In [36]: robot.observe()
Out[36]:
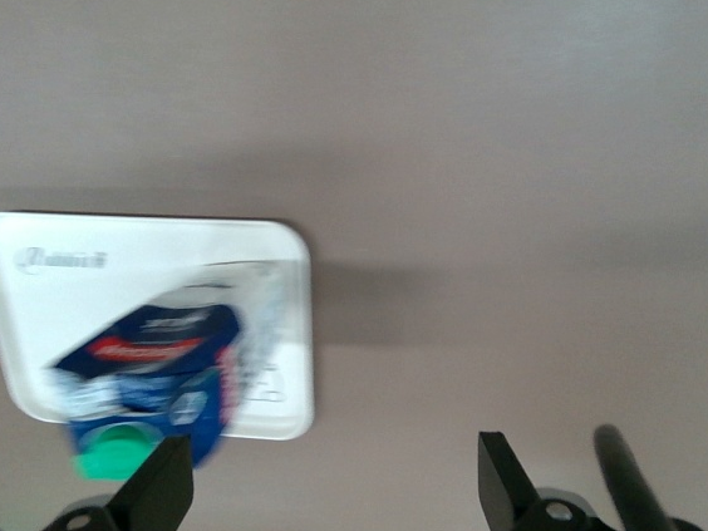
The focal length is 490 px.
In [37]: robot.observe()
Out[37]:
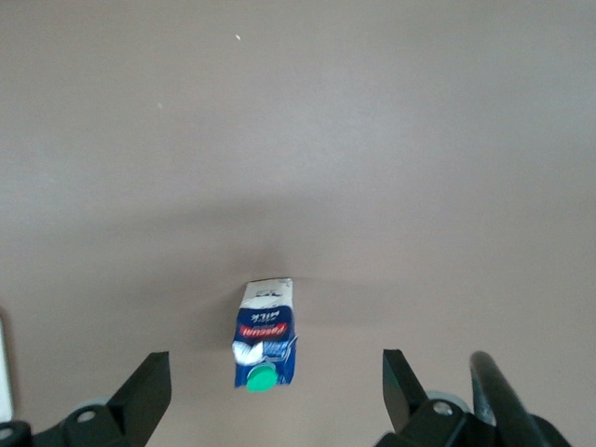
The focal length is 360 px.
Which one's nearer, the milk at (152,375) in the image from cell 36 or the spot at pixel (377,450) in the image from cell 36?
milk at (152,375) in the image from cell 36

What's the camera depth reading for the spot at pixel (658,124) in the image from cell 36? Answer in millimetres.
352

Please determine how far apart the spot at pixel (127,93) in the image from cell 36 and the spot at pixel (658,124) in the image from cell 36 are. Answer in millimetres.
412

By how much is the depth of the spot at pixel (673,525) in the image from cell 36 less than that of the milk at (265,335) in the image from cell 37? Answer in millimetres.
257

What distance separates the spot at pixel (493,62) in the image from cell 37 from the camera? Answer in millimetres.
564

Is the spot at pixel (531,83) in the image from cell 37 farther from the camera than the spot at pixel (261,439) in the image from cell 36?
Yes.

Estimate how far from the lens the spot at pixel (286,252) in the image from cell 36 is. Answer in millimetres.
414

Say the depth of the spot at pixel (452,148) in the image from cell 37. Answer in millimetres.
581

